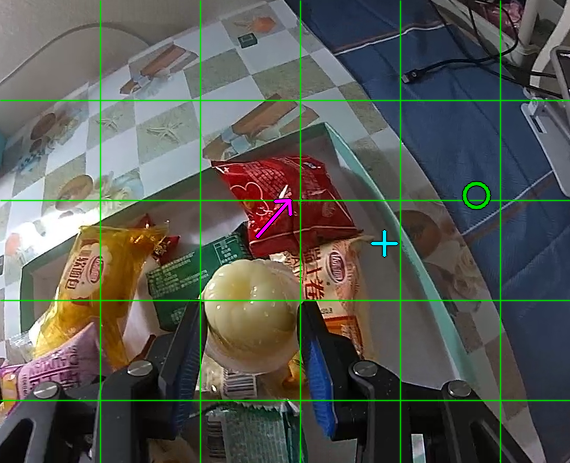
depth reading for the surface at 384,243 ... 20.7 centimetres
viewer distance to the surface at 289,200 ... 17.9 centimetres
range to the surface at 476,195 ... 21.5 centimetres
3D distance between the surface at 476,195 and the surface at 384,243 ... 9.0 centimetres
